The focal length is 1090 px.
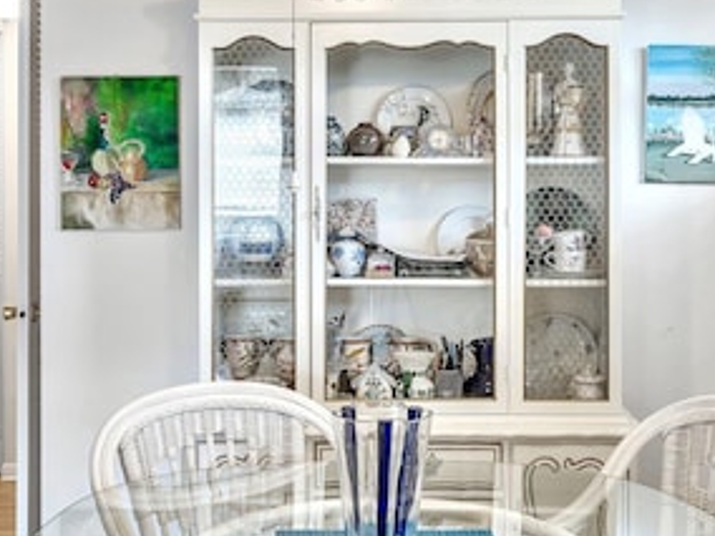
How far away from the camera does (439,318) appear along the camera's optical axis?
3.26 meters

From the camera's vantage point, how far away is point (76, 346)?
3502 mm

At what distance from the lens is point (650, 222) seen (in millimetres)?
3411

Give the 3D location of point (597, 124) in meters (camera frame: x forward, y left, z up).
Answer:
(3.15, -0.70, 0.42)

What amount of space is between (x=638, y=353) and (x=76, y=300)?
1.78 meters

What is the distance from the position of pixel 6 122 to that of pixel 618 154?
3.38 metres

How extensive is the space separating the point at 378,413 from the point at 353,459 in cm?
8

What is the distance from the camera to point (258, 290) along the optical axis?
3.21 m

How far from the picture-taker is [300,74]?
313cm

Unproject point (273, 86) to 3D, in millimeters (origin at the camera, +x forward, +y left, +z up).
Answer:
(3163, 245, 528)

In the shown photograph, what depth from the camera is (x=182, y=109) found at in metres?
3.47

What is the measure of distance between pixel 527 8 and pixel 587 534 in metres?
1.62

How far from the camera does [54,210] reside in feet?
11.5

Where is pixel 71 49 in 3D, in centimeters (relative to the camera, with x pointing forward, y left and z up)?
(346, 91, 70)

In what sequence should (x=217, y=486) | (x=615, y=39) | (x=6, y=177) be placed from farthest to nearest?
(x=6, y=177)
(x=615, y=39)
(x=217, y=486)

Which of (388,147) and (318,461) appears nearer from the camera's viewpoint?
(318,461)

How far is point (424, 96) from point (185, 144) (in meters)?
0.80

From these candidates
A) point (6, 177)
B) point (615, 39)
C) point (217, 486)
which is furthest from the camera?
point (6, 177)

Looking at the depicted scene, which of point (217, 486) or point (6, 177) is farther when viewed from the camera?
point (6, 177)

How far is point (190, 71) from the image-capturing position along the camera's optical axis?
346 centimetres

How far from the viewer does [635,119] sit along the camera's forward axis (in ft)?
11.2

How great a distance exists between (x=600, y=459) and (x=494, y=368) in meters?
0.38

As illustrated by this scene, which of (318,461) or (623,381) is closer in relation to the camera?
(318,461)
